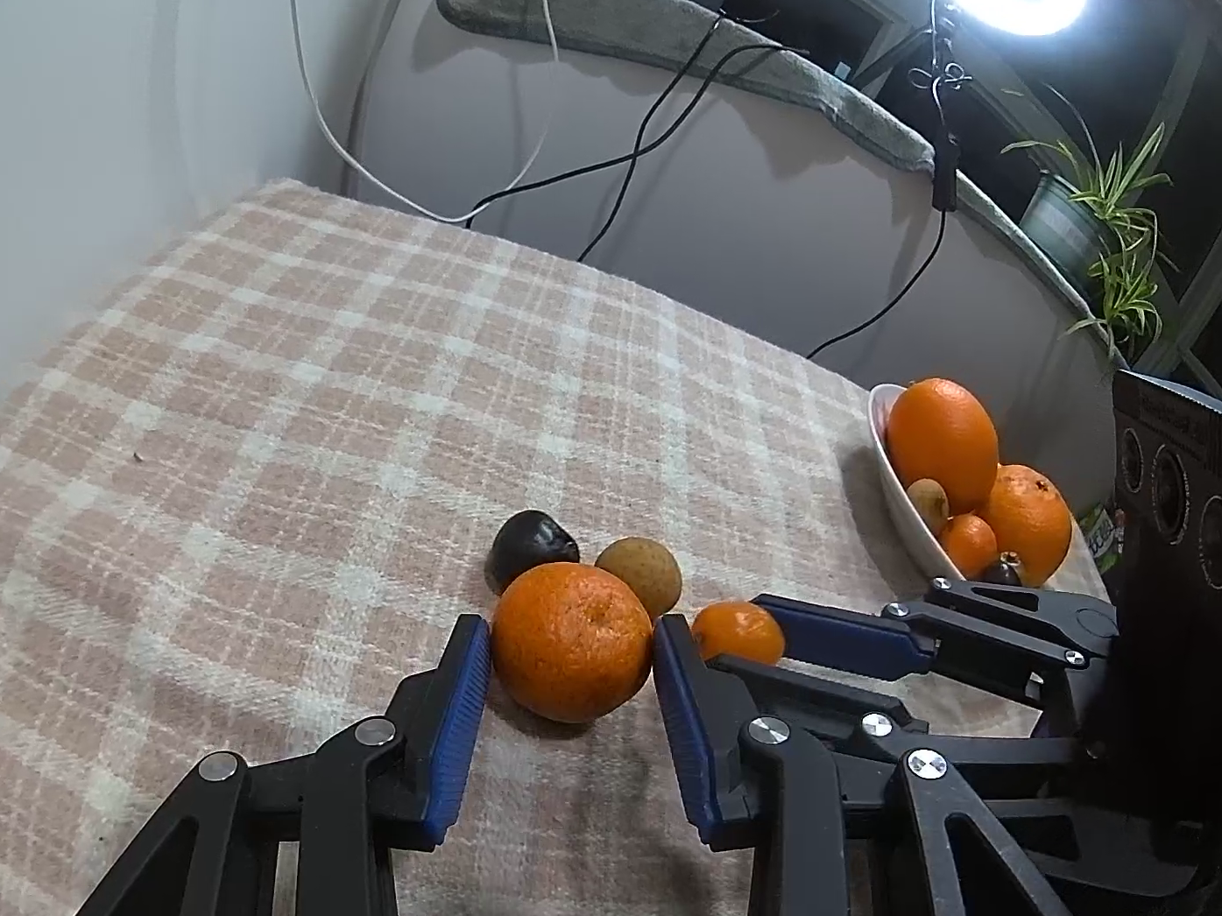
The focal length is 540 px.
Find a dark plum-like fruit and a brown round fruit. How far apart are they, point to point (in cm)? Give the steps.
Dark plum-like fruit: at (533, 546), depth: about 14.9 cm
Brown round fruit: at (641, 571), depth: about 15.3 cm
Offset across the image: about 3.2 cm
Depth offset = 15.3 - 14.9 = 0.4 cm
Distance = sqrt(offset across the image^2 + depth offset^2) = sqrt(3.2^2 + 0.4^2) = 3.2 cm
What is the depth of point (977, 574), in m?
0.208
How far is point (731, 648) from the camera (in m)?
0.134
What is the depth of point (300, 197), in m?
0.257
